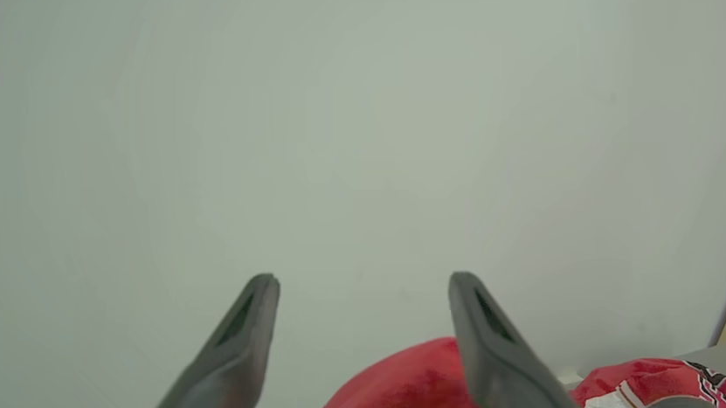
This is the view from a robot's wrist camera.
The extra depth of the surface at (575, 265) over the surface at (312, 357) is 10.7 inches.
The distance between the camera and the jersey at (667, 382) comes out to 19.9 inches.
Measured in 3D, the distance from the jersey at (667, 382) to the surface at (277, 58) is 25.4 inches.
